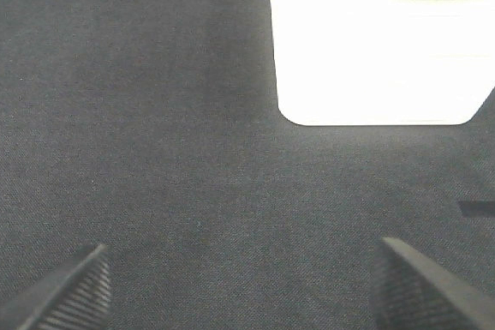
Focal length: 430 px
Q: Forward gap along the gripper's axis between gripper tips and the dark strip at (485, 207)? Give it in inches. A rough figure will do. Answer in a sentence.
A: Counting only the direction the gripper points, the dark strip at (485, 207) is ahead of the jaw tips by 11 inches.
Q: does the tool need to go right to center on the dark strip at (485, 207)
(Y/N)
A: Y
